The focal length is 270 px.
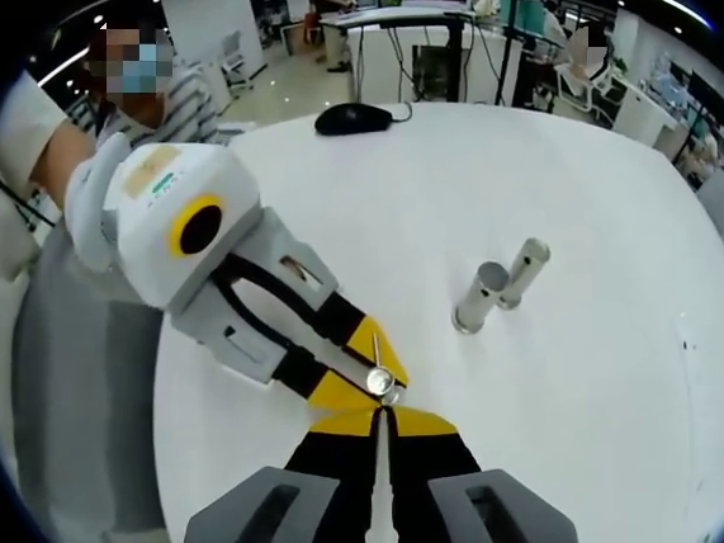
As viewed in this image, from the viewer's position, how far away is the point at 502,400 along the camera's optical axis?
0.15 m

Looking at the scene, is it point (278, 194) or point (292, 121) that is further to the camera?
point (292, 121)

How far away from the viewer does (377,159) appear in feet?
1.00

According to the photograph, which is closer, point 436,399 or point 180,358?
point 436,399

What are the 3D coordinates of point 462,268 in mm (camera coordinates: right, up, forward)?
(83, 3, 214)

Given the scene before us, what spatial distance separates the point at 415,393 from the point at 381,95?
2000 millimetres

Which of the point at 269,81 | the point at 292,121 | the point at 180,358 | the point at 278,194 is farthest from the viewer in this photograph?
the point at 269,81

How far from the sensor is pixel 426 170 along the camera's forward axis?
285 millimetres

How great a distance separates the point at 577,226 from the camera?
0.742 feet

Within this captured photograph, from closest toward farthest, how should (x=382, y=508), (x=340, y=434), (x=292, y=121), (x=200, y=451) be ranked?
(x=340, y=434), (x=382, y=508), (x=200, y=451), (x=292, y=121)

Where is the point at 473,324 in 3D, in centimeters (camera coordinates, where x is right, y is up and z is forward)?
(7.8, -3.6, 17.4)

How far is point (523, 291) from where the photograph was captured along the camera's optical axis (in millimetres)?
171

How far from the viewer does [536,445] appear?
0.426 ft

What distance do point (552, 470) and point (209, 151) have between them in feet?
0.88

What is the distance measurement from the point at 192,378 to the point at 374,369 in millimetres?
173

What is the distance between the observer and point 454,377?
168mm

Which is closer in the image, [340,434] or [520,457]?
[340,434]

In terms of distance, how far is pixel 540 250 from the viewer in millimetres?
141

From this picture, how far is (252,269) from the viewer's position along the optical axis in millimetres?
137

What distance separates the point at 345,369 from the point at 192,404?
13.9 cm

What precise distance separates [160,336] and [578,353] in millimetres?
387

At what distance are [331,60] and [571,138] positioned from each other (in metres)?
3.68

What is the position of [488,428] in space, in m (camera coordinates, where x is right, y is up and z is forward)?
(0.086, -0.106, 0.145)
